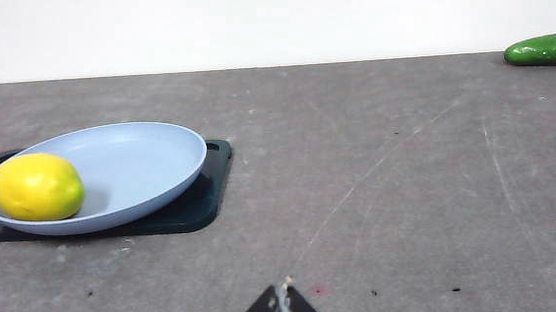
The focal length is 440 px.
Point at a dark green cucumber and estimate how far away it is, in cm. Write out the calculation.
Pixel: (555, 49)
Edge pixels: (545, 35), (545, 64)
Size in the image = 64 - 35 = 29 px
True size: about 4.0 cm
Depth = focal length * true size / size in the image = 440 * 4.0 / 29 = 60.7 cm
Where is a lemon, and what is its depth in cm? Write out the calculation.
Pixel: (34, 187)
Edge pixels: (37, 153), (37, 219)
Size in the image = 219 - 153 = 66 px
True size: about 5.4 cm
Depth = focal length * true size / size in the image = 440 * 5.4 / 66 = 36.0 cm
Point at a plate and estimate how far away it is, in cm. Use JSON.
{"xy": [133, 165], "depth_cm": 45.0}
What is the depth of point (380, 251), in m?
0.328
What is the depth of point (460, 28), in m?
0.694
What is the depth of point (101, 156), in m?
0.468
